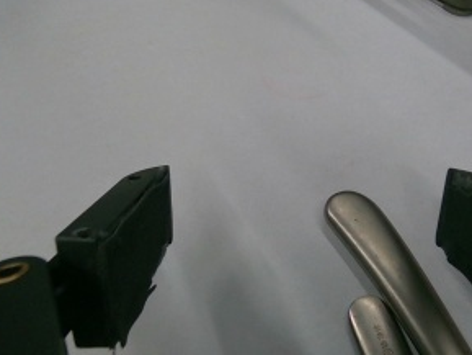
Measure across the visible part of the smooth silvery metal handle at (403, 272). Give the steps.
True size: about 1.5 cm
Endpoints: (379, 289), (417, 263)
Size in the image = sqrt((417 - 379)^2 + (289 - 263)^2) = 46 px
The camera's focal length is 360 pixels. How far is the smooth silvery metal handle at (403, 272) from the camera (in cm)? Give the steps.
Distance from the camera = focal length * true size / size in the image = 360 * 1.5 / 46 = 11.7 cm
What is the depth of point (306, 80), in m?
0.17
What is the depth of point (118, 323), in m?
0.06
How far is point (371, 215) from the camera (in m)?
0.12
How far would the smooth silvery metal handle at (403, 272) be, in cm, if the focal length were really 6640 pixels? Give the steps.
Distance from the camera = focal length * true size / size in the image = 6640 * 1.5 / 46 = 216.5 cm
